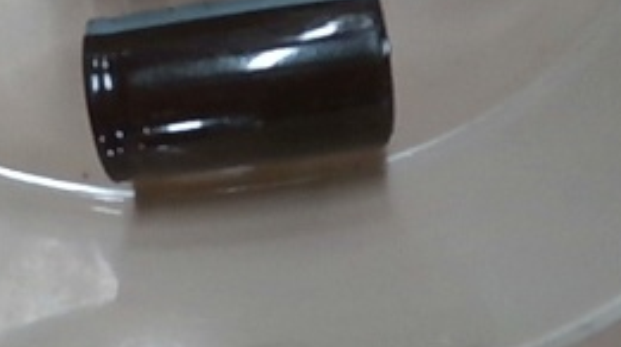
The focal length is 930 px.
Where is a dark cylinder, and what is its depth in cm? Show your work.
Location: (234, 84)
Endpoints: (86, 102), (388, 61)
Span in pixels = sqrt((388 - 86)^2 + (102 - 61)^2) = 305 px
Actual span: about 5.6 cm
Depth = focal length * actual span / span in pixels = 930 * 5.6 / 305 = 17.1 cm
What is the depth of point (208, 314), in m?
0.16
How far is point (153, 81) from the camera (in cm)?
16.9
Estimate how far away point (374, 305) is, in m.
0.15
